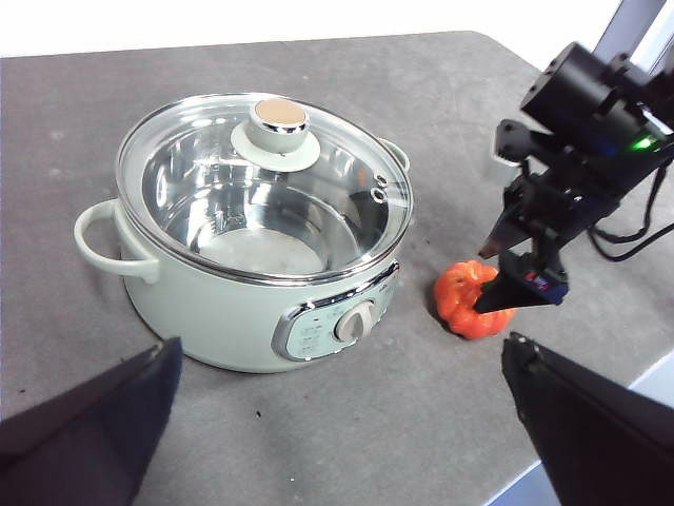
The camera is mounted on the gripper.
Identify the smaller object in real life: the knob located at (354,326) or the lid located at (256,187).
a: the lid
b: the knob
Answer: b
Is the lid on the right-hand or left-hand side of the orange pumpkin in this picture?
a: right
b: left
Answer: b
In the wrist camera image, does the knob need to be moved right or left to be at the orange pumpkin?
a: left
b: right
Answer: b
